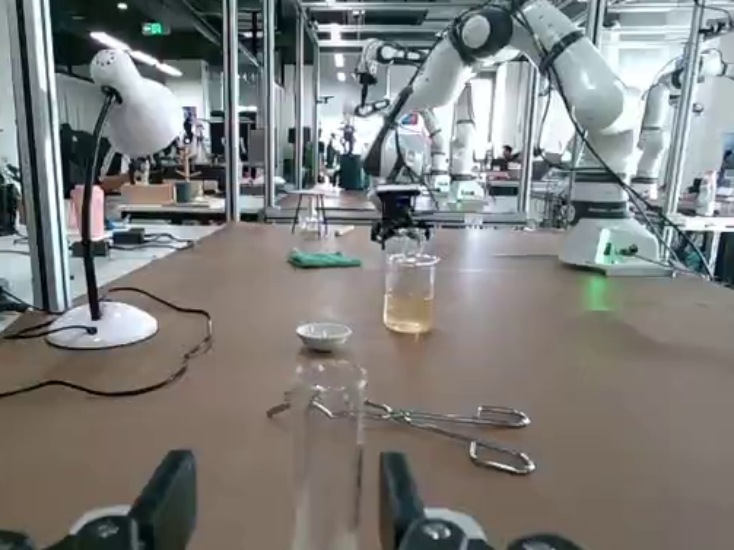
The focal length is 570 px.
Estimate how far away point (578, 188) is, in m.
1.235
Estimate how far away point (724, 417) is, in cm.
52.2
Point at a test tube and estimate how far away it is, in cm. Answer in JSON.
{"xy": [327, 399], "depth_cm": 13.8}
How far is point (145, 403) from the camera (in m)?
0.540
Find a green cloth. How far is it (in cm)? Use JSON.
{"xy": [327, 260], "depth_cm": 125.9}
